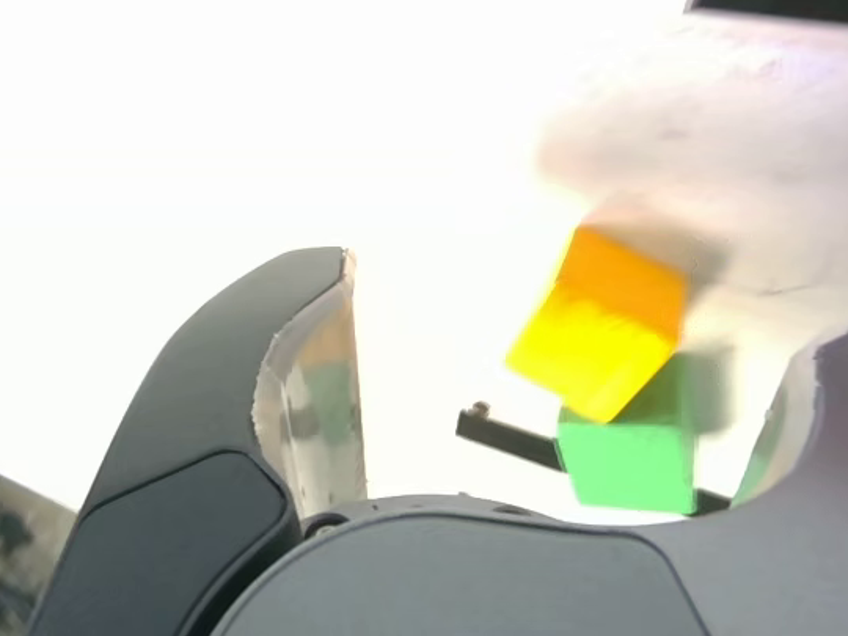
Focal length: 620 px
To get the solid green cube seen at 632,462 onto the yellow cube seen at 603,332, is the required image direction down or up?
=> Up
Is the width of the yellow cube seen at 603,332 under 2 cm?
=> Nope
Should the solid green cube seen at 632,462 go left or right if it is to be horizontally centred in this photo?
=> Left
